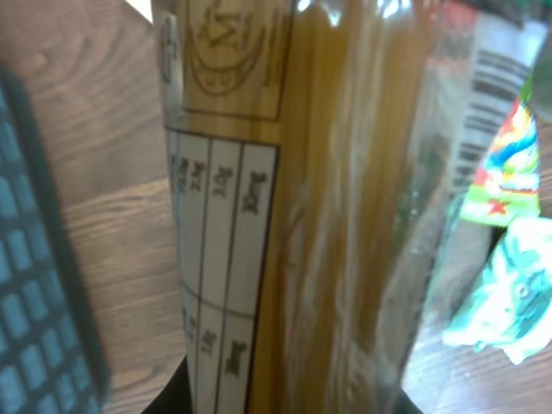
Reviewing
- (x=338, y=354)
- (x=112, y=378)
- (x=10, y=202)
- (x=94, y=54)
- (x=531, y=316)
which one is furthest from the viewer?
(x=112, y=378)

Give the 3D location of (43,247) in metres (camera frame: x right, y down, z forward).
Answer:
(-0.170, 0.030, 0.271)

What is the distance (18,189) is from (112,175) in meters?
0.07

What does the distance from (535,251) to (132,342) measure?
0.34 m

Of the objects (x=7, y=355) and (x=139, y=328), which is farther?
(x=139, y=328)

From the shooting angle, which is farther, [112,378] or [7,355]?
[112,378]

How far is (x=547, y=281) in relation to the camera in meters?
0.26

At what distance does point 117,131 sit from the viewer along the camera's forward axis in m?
0.30

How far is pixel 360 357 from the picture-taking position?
62mm

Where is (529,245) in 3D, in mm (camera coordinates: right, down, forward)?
(182, 28, 265)

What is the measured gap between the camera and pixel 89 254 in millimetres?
325

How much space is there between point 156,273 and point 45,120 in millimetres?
156

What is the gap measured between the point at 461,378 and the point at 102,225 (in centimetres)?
34.2

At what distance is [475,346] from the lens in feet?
1.04

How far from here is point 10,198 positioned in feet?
0.81

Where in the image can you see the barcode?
(495, 75)

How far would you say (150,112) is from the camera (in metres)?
0.30

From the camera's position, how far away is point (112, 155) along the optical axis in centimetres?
30.7
